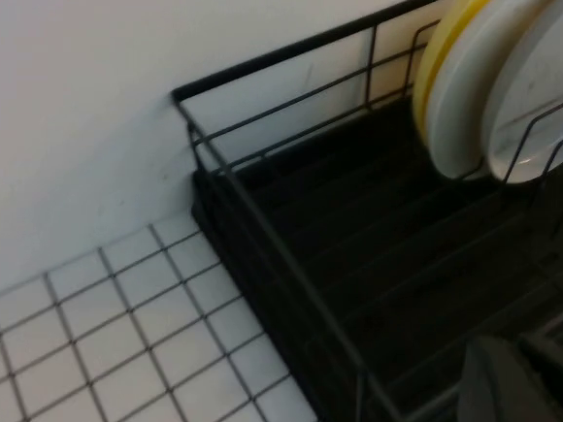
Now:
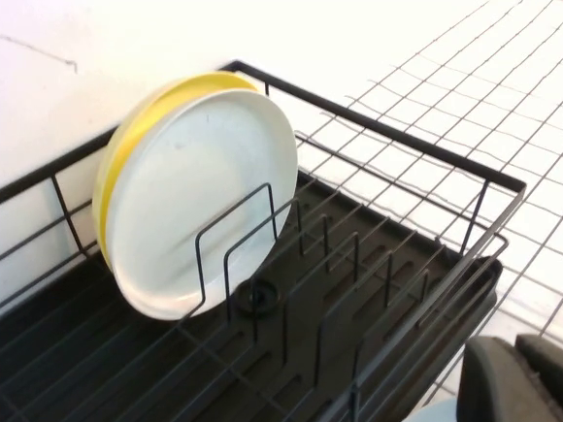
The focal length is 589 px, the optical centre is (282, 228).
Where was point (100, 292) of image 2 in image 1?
[380, 142]
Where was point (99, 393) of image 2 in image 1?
[380, 222]
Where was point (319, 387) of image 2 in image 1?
out of view
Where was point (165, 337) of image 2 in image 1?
[440, 190]
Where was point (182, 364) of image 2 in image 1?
[453, 215]
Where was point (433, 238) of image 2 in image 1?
out of view
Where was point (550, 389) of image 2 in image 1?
on the gripper
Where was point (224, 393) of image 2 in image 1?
[492, 247]
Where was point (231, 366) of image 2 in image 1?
[499, 227]
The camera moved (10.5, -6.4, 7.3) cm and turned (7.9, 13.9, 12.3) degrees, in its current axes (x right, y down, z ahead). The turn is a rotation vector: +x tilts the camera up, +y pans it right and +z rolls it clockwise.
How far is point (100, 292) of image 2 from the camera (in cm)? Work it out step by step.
Match in image 1: (380, 142)
Lens distortion: small
Corrected for the turn = (380, 142) rotated by (-7.9, -13.9, -12.3) degrees = (225, 221)
Parallax in x = 225 - 100 = 125 px
Pixels from centre = 225 - 282 = -57 px
Depth = (focal length * move right - pixels from centre * move ahead) / parallax = (589 * 10.5 - (-57) * 7.3) / 125 = (6184.5 - (-416.1)) / 125 = 6600.6 / 125 = 52.8 cm
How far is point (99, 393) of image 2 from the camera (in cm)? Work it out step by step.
Match in image 1: (380, 222)
Lens distortion: small
Corrected for the turn = (380, 222) rotated by (-7.9, -13.9, -12.3) degrees = (242, 298)
Parallax in x = 242 - 99 = 143 px
Pixels from centre = 242 - 282 = -40 px
Depth = (focal length * move right - pixels from centre * move ahead) / parallax = (589 * 10.5 - (-40) * 7.3) / 143 = (6184.5 - (-292)) / 143 = 6476.5 / 143 = 45.3 cm
